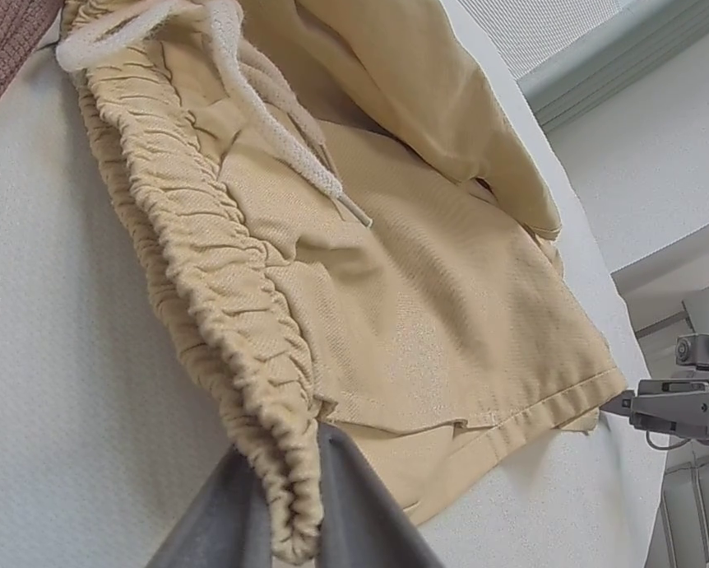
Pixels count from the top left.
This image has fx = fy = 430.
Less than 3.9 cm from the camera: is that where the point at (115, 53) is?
No
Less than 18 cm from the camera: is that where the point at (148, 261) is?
Yes
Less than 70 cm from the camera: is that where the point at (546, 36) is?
No
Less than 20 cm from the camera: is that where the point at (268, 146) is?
Yes
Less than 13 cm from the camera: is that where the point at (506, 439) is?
No
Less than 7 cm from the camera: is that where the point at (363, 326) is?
No
